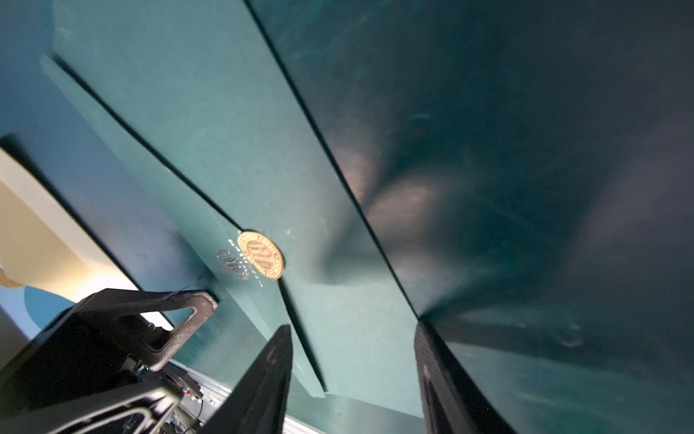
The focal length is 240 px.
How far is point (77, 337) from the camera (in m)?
0.149
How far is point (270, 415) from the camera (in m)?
0.079
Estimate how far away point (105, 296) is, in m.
0.155
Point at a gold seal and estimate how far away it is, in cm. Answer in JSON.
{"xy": [261, 252], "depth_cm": 11.2}
